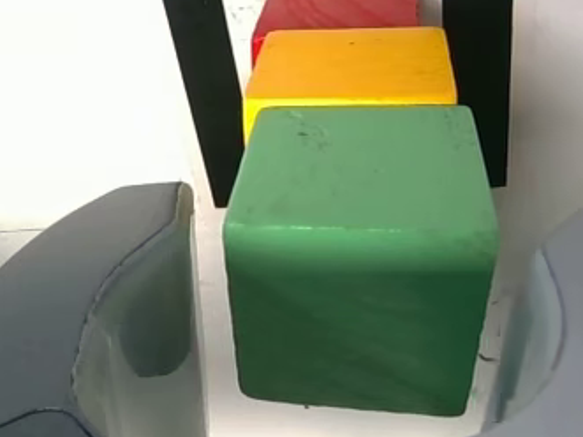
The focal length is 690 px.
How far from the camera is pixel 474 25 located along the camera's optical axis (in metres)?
0.205

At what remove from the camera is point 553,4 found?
0.658ft

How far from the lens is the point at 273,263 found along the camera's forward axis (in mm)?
104

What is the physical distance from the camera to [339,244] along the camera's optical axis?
101 mm

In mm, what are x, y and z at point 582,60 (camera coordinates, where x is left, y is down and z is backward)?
(-80, -44, -209)

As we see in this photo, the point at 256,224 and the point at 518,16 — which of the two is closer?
the point at 256,224

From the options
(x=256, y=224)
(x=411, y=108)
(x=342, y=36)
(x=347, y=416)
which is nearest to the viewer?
(x=256, y=224)

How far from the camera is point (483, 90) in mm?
216

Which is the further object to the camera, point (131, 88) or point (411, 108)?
point (131, 88)

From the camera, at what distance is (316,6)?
7.39 inches

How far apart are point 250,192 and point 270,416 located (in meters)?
0.227

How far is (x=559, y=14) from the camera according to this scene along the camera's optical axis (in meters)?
0.202

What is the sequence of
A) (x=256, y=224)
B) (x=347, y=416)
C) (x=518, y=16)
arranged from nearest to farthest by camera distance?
(x=256, y=224) < (x=518, y=16) < (x=347, y=416)

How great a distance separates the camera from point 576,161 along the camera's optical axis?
0.744 ft

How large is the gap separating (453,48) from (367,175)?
0.112 meters

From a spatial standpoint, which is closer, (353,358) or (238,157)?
(353,358)

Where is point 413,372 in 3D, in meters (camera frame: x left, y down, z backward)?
(-0.019, 0.024, -0.111)

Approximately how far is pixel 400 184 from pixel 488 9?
11.3 cm

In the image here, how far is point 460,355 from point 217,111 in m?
0.141

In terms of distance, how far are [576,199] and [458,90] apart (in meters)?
0.055

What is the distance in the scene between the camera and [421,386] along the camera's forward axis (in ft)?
0.369

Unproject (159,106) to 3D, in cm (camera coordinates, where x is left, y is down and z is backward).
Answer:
(4.4, -3.7, -22.8)

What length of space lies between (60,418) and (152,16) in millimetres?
165
